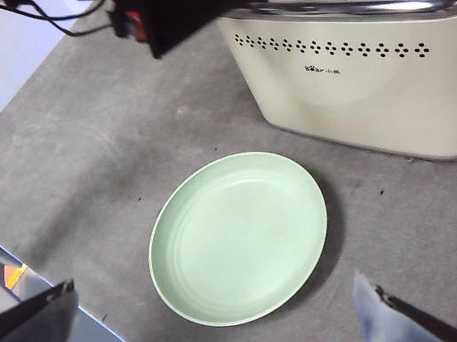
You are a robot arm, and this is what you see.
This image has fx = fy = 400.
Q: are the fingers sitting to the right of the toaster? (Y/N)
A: N
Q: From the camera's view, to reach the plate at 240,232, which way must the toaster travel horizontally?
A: Left
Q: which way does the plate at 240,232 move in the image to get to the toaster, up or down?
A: Up
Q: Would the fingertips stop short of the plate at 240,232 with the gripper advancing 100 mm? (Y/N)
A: Y
